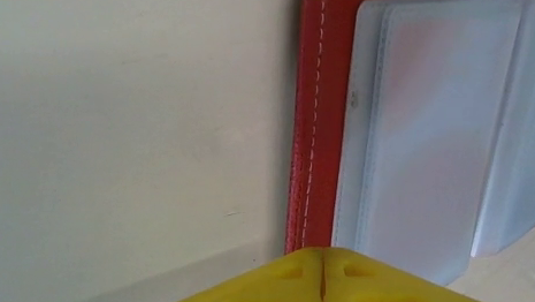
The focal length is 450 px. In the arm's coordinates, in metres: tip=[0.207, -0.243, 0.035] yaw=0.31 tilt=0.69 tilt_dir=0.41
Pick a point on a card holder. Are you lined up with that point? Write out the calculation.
Card holder: at (453, 137)
Where the gripper would land if lowered straight down: (279, 233)
Error right in the picture: about 0.055 m
Error up in the picture: about 0.010 m
Picture right, in the arm's axes = (cos(yaw), sin(yaw)) = (cos(0.31), sin(0.31)) = (0.952, 0.305)
Picture up, in the arm's axes = (-sin(yaw), cos(yaw)) = (-0.305, 0.952)
Move = error right * picture right + error up * picture up = 0.055 * (0.952, 0.305) + 0.010 * (-0.305, 0.952) = (0.049, 0.026) m
Target = tip + move = (0.207, -0.243) + (0.049, 0.026) = (0.256, -0.217) m
Distance to move = sqrt(0.049^2 + 0.026^2) = 0.055 m
Lined up (within 0.02 m)? 0.055 >= 0.02, so no
